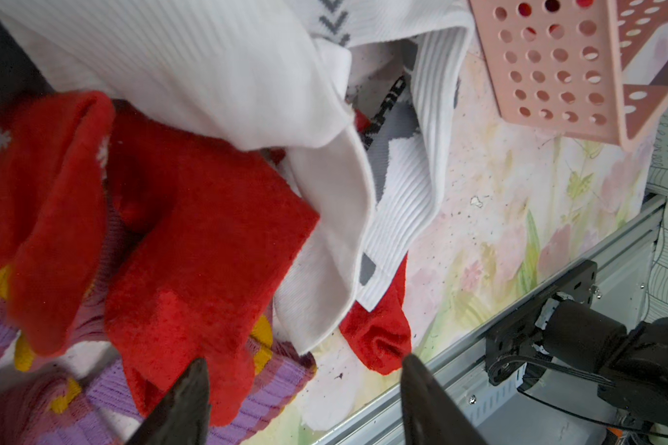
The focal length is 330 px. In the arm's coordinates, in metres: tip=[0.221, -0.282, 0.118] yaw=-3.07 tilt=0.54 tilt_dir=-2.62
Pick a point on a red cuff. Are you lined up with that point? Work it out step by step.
Red cuff: pixel (197, 259)
Spot straight below the gripper: (266, 318)
Error right in the picture: about -0.020 m
Error up in the picture: about 0.020 m
Picture right, in the arm's axes = (cos(yaw), sin(yaw)) = (cos(-3.07), sin(-3.07)) = (-0.997, -0.072)
Picture up, in the arm's axes = (-sin(yaw), cos(yaw)) = (0.072, -0.997)
Move = error right * picture right + error up * picture up = -0.020 * (-0.997, -0.072) + 0.020 * (0.072, -0.997) = (0.021, -0.018) m
New position = tip + move = (0.221, -0.282) + (0.021, -0.018) = (0.242, -0.300) m
Distance to move = sqrt(0.021^2 + (-0.018)^2) = 0.028 m
Lined up (within 0.02 m)? 0.028 >= 0.02, so no
